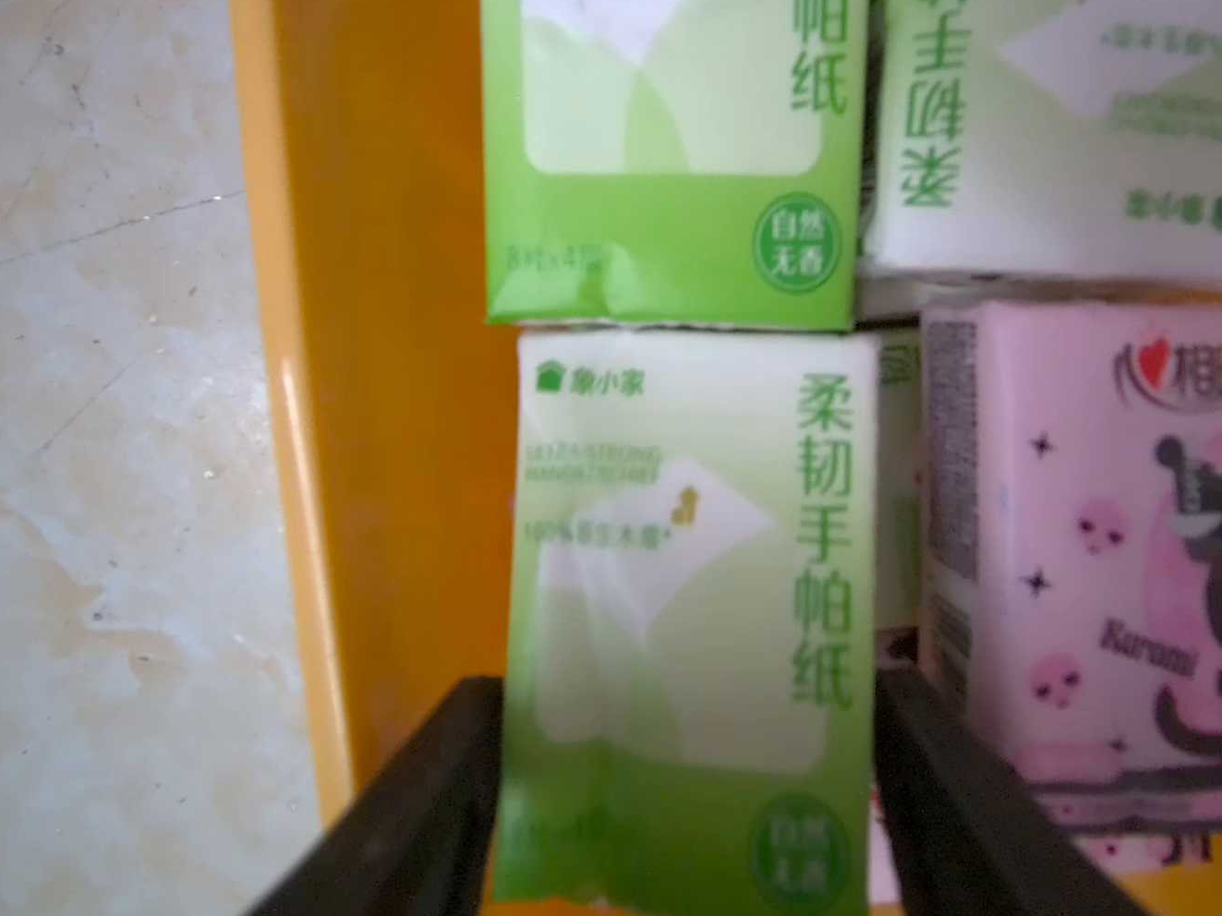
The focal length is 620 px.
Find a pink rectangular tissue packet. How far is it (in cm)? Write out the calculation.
Pixel: (1121, 427)
Endpoints: (1122, 830), (1127, 305)
Span in pixels = sqrt((1127 - 1122)**2 + (830 - 305)**2) = 525 px
Actual span ~ 7.0 cm
Distance = focal length * actual span / span in pixels = 620 * 7.0 / 525 = 8.3 cm
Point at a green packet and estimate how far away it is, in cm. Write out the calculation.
Pixel: (696, 480)
Endpoints: (510, 623), (872, 634)
Span in pixels = sqrt((872 - 510)**2 + (634 - 623)**2) = 362 px
Actual span ~ 4.9 cm
Distance = focal length * actual span / span in pixels = 620 * 4.9 / 362 = 8.4 cm
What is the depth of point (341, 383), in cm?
8.5
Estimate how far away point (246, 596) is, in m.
0.150
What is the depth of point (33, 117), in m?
0.142
